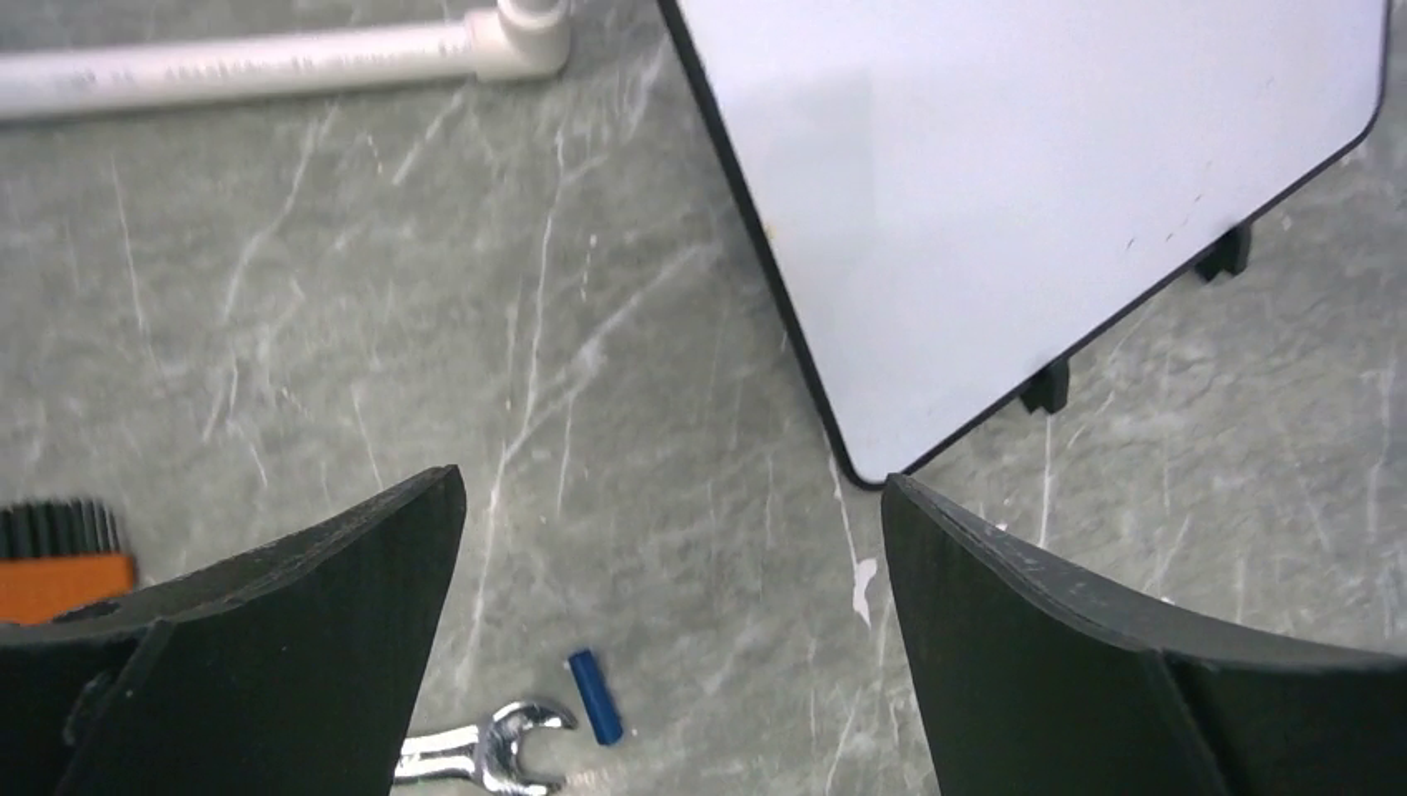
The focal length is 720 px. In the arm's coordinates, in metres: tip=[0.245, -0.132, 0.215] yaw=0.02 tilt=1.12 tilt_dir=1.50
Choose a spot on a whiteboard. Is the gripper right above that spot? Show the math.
Whiteboard: at (994, 153)
Going straight down, the gripper lands at: (606, 528)
Error right in the picture ≈ 0.157 m
Error up in the picture ≈ 0.164 m
Picture right, in the arm's axes = (cos(yaw), sin(yaw)) = (cos(0.02), sin(0.02)) = (1.000, 0.020)
Picture up, in the arm's axes = (-sin(yaw), cos(yaw)) = (-0.020, 1.000)
Move = error right × picture right + error up × picture up = 0.157 × (1.000, 0.020) + 0.164 × (-0.020, 1.000) = (0.154, 0.167) m
Goal = tip + move = (0.245, -0.132) + (0.154, 0.167) = (0.399, 0.035) m
Distance to move = √(0.154² + 0.167²) = 0.227 m
Lined up (within 0.02 m)? 0.227 ≥ 0.02, so no
